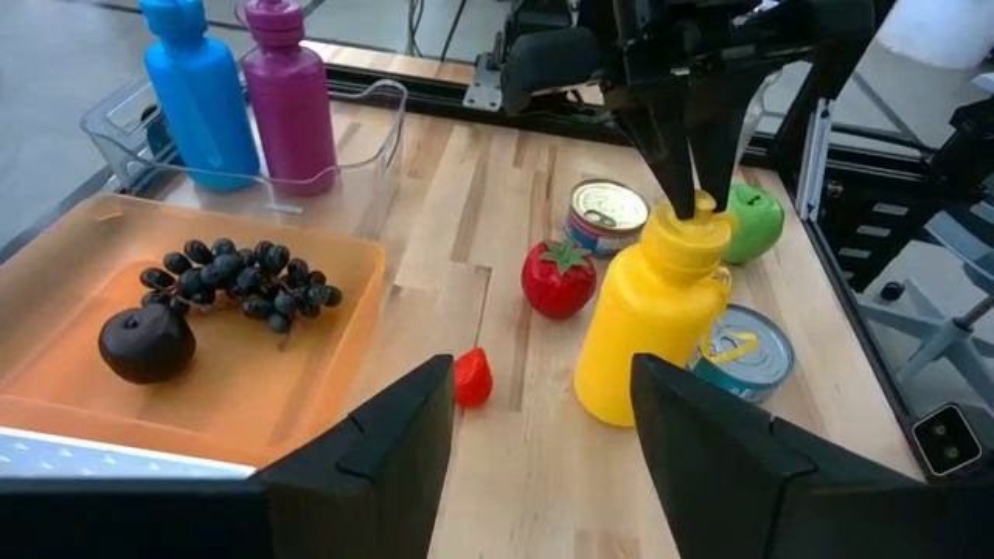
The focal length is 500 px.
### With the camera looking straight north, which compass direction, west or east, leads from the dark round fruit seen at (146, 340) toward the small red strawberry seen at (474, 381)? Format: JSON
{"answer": "east"}

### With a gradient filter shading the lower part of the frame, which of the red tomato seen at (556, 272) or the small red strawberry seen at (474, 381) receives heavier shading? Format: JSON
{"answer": "the small red strawberry"}

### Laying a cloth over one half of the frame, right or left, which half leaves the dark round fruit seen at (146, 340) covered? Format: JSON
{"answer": "left"}

